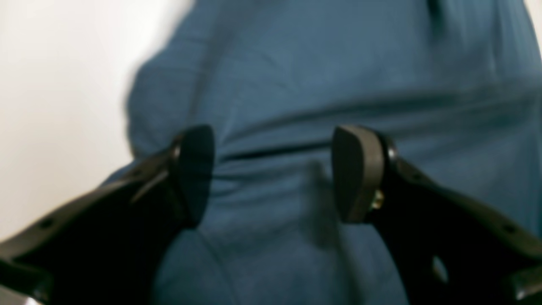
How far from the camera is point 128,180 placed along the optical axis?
0.071 meters

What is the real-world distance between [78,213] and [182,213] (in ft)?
0.111

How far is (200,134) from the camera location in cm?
9.4

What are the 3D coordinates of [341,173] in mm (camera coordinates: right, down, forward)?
(27, 8, 94)

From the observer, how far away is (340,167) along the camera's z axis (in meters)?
0.095

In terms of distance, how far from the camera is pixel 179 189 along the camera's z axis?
79 mm

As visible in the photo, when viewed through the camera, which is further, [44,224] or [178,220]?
[178,220]

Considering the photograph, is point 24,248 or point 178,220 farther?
point 178,220

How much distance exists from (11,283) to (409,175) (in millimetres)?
98

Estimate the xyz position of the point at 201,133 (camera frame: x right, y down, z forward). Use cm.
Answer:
(-3.0, -0.9, 9.5)

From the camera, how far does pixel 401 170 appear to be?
7.5 centimetres

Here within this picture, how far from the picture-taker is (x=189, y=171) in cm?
8.5

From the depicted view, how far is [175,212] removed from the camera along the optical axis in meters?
0.083

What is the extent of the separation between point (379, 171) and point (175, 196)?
0.232 ft

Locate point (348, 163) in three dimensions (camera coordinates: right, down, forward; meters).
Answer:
(0.028, 0.003, 0.088)

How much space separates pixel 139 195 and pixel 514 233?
0.095 m

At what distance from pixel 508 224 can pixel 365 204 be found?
3.7 centimetres

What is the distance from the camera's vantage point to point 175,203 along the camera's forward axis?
0.268ft

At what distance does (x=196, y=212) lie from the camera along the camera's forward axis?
3.51 inches

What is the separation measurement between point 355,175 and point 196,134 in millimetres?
62
